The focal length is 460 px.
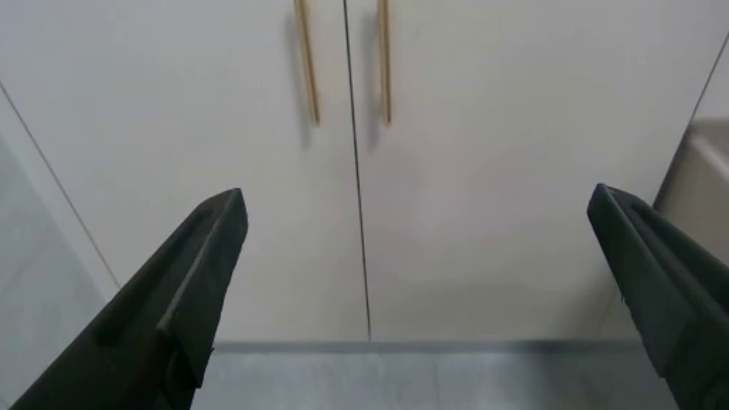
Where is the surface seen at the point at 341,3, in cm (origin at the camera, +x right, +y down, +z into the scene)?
(-2.2, -20.7, 48.2)

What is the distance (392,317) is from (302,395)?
10.21 inches

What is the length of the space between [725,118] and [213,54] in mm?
611

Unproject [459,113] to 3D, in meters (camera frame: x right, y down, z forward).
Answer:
(0.116, -0.110, 0.553)

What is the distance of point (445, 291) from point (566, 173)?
0.28 m

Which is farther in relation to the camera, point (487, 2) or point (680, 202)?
point (680, 202)

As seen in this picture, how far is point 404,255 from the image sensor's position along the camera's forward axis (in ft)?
2.31

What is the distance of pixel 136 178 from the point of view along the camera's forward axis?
632mm

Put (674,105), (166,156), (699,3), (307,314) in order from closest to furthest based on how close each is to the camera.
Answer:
(699,3) → (674,105) → (166,156) → (307,314)

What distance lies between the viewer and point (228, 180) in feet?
2.05

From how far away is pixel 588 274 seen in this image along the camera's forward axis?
0.72 metres

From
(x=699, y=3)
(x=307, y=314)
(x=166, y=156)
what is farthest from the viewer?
(x=307, y=314)

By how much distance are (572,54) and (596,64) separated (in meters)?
0.03

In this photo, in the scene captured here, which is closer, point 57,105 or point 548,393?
point 57,105

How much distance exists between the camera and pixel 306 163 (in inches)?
23.82

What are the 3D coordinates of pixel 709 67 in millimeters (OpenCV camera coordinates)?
(394, -157, 503)

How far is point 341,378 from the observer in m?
0.91

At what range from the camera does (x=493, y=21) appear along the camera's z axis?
485 millimetres

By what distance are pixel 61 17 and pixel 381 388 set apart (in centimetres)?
76.0

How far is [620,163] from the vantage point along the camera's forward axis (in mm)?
586

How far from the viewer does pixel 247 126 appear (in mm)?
576

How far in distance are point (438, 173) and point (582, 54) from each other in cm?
21.8

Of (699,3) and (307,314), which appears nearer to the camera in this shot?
(699,3)
